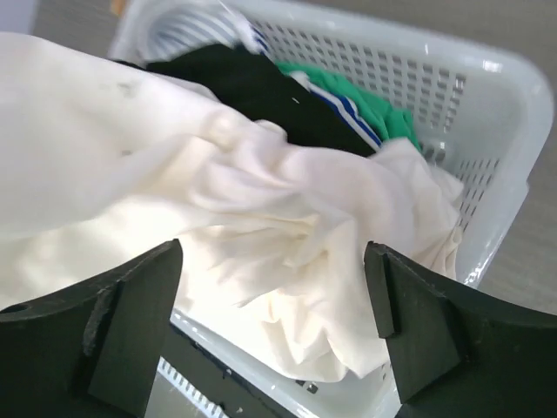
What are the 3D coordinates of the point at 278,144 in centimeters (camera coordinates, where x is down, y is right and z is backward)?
(-3.4, -0.1, -18.1)

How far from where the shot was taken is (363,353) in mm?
182

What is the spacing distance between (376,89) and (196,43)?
0.15 metres

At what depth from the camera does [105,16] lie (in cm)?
48.1

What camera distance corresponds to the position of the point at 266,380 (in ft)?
0.83

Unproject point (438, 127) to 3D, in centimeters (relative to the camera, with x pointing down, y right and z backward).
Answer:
(-6.6, 12.9, -27.6)

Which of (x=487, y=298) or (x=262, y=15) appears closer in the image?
(x=487, y=298)

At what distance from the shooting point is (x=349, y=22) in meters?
0.22

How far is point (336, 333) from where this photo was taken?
0.18 m

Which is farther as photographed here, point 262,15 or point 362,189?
point 262,15

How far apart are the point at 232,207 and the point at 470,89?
16.8cm

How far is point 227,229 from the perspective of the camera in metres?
0.17

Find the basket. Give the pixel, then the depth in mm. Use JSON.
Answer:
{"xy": [470, 96], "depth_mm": 216}

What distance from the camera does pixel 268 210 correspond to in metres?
0.16

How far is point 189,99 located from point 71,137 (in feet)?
0.20

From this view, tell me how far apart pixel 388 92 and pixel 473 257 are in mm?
152

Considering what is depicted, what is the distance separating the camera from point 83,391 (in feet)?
0.25
